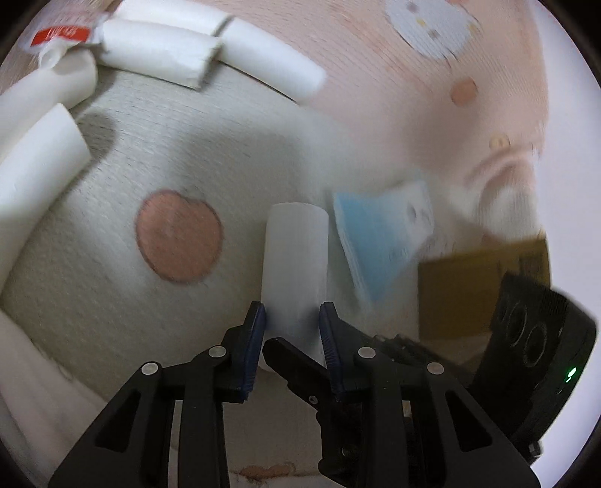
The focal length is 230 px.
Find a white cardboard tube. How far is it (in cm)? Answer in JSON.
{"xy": [297, 259], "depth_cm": 12.2}
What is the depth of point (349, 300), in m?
0.216
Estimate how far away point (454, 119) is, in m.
0.328
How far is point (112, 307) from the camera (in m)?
0.102
